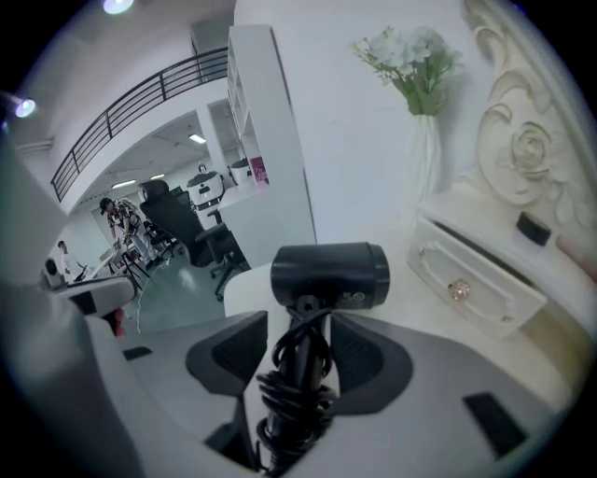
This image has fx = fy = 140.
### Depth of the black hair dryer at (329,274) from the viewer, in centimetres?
13.3 centimetres

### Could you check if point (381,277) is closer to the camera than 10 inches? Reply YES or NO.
YES

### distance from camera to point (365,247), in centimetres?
13.7 centimetres

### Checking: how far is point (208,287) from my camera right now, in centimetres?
139.3 centimetres

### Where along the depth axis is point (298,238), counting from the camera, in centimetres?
111.6 centimetres

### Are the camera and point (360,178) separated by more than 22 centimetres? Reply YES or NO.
YES

